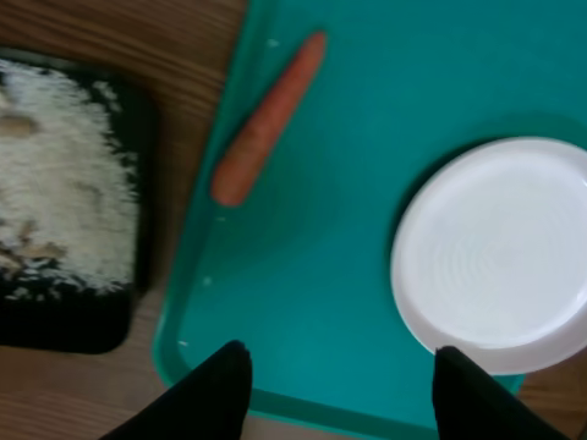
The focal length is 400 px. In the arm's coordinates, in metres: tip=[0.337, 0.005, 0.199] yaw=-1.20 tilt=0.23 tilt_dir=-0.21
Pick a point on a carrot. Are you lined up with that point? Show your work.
Carrot: at (237, 170)
Where the gripper would land: (307, 194)
Gap right in the picture: about -0.045 m
Gap up in the picture: about 0.022 m
Picture right, in the arm's axes = (cos(yaw), sin(yaw)) = (cos(-1.20), sin(-1.20)) = (0.362, -0.932)
Picture up, in the arm's axes = (-sin(yaw), cos(yaw)) = (0.932, 0.362)
Move = gap right * picture right + gap up * picture up = -0.045 * (0.362, -0.932) + 0.022 * (0.932, 0.362) = (0.004, 0.050) m
New position = tip + move = (0.337, 0.005) + (0.004, 0.050) = (0.341, 0.055) m
Distance to move = sqrt(0.004^2 + 0.050^2) = 0.050 m
Lined up (within 0.02 m)? 0.050 >= 0.02, so no
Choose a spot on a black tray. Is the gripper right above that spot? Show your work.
Black tray: at (77, 323)
Where the gripper would land: (307, 194)
Gap right in the picture: about -0.171 m
Gap up in the picture: about -0.095 m
Picture right, in the arm's axes = (cos(yaw), sin(yaw)) = (cos(-1.20), sin(-1.20)) = (0.362, -0.932)
Picture up, in the arm's axes = (-sin(yaw), cos(yaw)) = (0.932, 0.362)
Move = gap right * picture right + gap up * picture up = -0.171 * (0.362, -0.932) + (-0.095) * (0.932, 0.362) = (-0.150, 0.125) m
New position = tip + move = (0.337, 0.005) + (-0.150, 0.125) = (0.187, 0.130) m
Distance to move = sqrt((-0.150)^2 + 0.125^2) = 0.195 m
Lined up (within 0.02 m)? 0.195 >= 0.02, so no
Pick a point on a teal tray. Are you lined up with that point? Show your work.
Teal tray: at (455, 73)
Where the gripper would land: (307, 194)
Gap right in the picture: about 0.105 m
Gap up in the picture: about 0.086 m
Picture right, in the arm's axes = (cos(yaw), sin(yaw)) = (cos(-1.20), sin(-1.20)) = (0.362, -0.932)
Picture up, in the arm's axes = (-sin(yaw), cos(yaw)) = (0.932, 0.362)
Move = gap right * picture right + gap up * picture up = 0.105 * (0.362, -0.932) + 0.086 * (0.932, 0.362) = (0.118, -0.067) m
New position = tip + move = (0.337, 0.005) + (0.118, -0.067) = (0.455, -0.062) m
Distance to move = sqrt(0.118^2 + (-0.067)^2) = 0.136 m
Lined up (within 0.02 m)? 0.136 >= 0.02, so no
